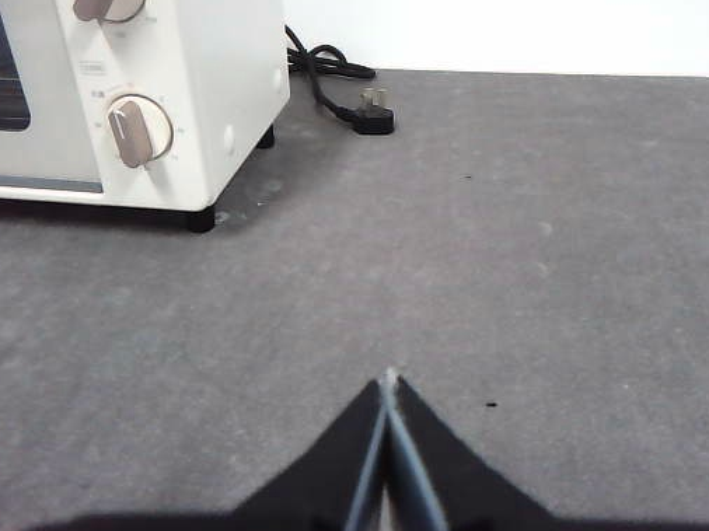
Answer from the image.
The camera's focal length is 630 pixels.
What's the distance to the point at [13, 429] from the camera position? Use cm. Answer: 27.9
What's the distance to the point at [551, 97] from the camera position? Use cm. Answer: 65.1
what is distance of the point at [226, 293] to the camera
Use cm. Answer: 36.2
